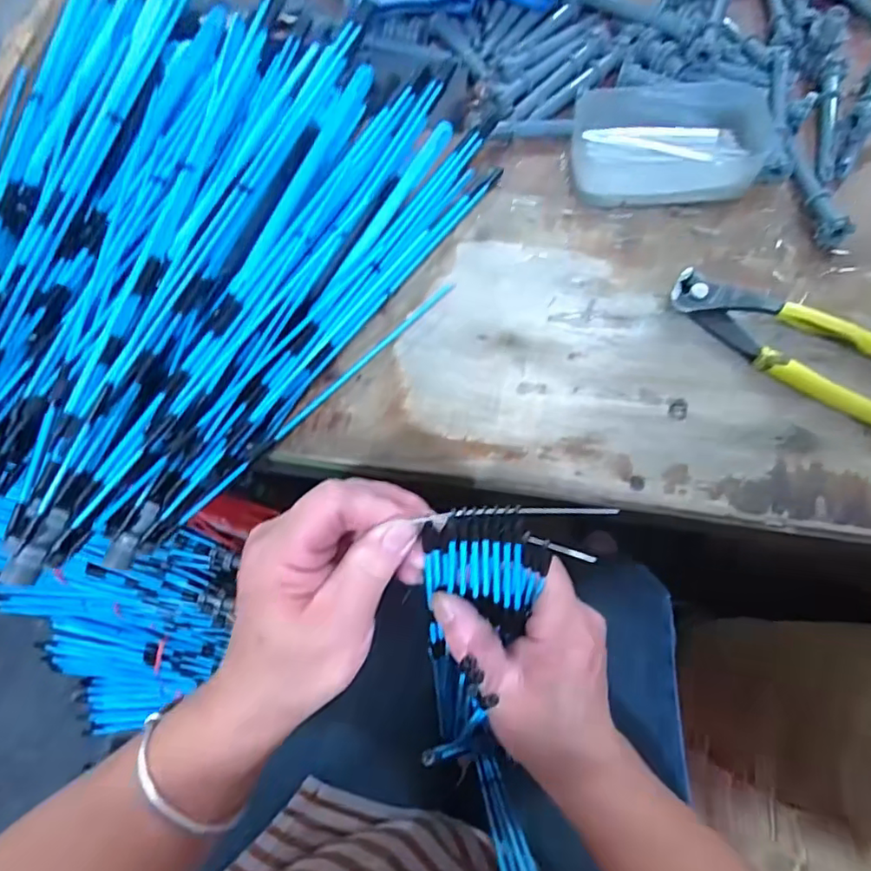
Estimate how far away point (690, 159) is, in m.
0.36
